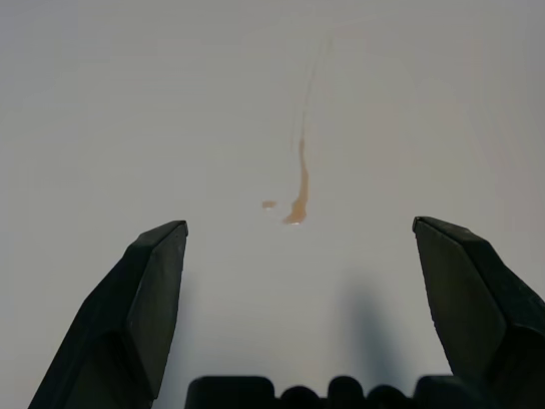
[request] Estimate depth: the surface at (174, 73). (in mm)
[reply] The camera is 291 mm from the surface at (174, 73).
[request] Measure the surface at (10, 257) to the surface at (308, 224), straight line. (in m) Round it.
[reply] Roughly 0.14 m in a straight line.
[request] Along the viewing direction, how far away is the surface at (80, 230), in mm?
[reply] Roughly 196 mm from the viewpoint.
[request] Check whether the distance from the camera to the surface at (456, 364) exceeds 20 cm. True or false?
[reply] False.
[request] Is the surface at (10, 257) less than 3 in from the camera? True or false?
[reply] False.
